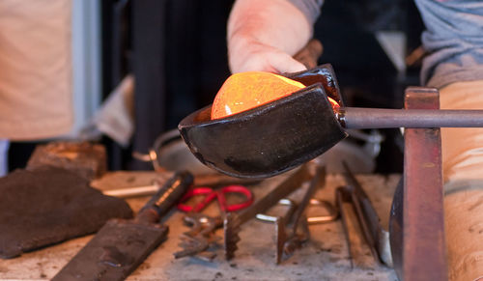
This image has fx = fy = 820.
**Question:** What's the length of the vector from the red handled scissors at (217, 196) to the point at (13, 226)?
**Answer:** About 29.7 centimetres.

**Question:** What's the length of the vector from the metal tongs at (363, 217) to the black metal scoop at (269, 130)?
**Answer:** About 34.6 centimetres.

**Question:** What's the length of the vector from the serrated metal tool at (260, 209) to the glowing orange glass at (252, 92)?
**Answer:** About 31.5 centimetres.

**Question:** What's the length of the vector from the point at (295, 46) to the point at (42, 218)?
**Answer:** About 39.4 centimetres.

**Question:** please estimate depth for the glowing orange glass
**Answer:** About 83.6 centimetres.

**Question:** I'm trying to figure out if the black metal scoop at (269, 130) or the red handled scissors at (217, 196) is closer to the camera. Which?
**Answer:** The black metal scoop.

